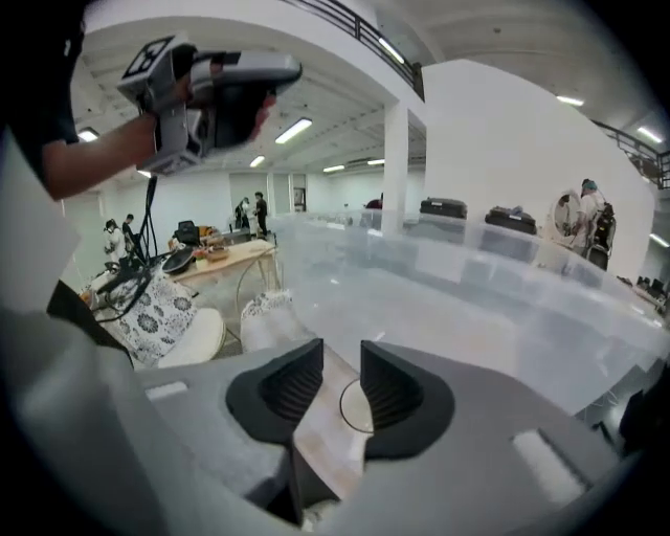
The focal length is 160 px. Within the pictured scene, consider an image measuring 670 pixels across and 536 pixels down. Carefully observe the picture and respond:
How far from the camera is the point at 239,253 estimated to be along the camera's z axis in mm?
1598

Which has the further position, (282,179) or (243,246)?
(282,179)

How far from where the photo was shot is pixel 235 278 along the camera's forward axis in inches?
104.83

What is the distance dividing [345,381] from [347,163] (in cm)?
603.0

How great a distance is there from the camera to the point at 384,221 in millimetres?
566

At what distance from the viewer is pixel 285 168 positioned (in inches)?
203.65

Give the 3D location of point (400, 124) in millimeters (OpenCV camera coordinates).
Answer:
(781, -1780, 1534)

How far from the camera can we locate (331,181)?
18.763 ft

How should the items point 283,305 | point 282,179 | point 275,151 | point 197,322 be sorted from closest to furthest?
point 283,305 < point 197,322 < point 275,151 < point 282,179

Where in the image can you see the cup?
[353, 411]

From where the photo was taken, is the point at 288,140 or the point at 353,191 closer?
the point at 288,140

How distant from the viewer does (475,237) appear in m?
0.343

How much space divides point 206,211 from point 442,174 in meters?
6.502

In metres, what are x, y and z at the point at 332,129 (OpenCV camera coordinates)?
(-0.137, -2.865, 2.745)

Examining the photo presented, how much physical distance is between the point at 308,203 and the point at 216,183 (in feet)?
11.151

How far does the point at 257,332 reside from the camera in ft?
1.199

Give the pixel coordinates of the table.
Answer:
(315, 445)

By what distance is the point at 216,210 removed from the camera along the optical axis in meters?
4.489

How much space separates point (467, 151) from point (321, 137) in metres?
2.966
